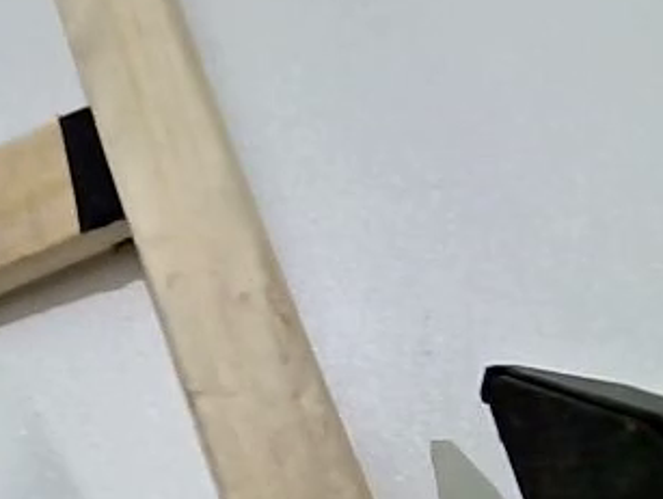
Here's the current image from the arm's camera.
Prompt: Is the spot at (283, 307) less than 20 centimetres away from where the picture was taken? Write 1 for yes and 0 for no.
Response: 1

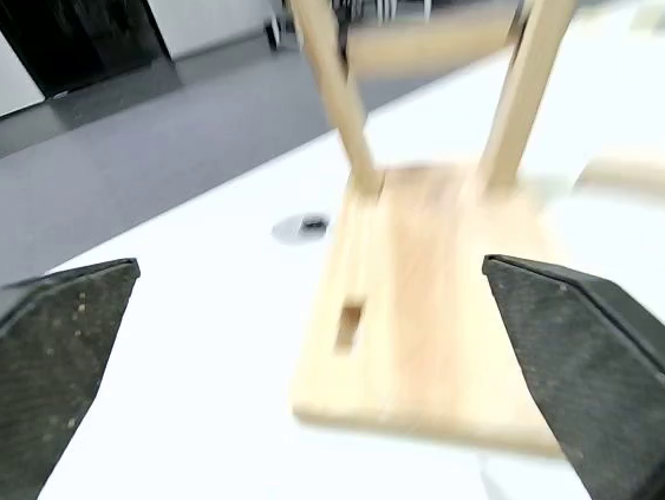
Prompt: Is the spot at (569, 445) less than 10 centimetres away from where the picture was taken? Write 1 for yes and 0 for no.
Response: 1

